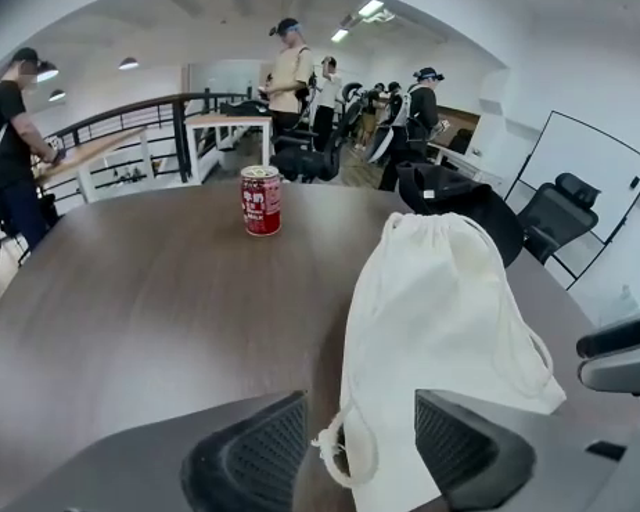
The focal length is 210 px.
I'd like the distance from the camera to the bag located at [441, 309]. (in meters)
0.143

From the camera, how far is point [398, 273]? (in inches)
5.6

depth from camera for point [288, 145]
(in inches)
71.0

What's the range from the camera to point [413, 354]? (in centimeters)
12.9

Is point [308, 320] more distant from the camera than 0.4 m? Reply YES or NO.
NO

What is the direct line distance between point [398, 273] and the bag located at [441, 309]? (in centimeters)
5.0

